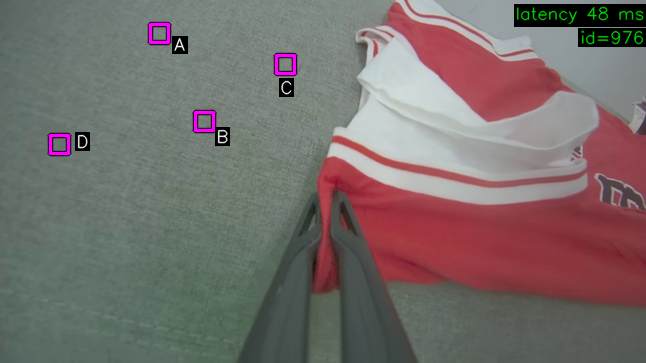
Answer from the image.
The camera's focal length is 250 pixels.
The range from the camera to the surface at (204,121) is 0.115 m.
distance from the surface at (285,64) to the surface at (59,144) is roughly 0.113 m
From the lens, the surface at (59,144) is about 0.094 m away.
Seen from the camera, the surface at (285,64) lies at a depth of 0.143 m.
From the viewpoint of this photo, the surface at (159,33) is 0.128 m away.
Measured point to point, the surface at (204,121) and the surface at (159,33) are 0.063 m apart.
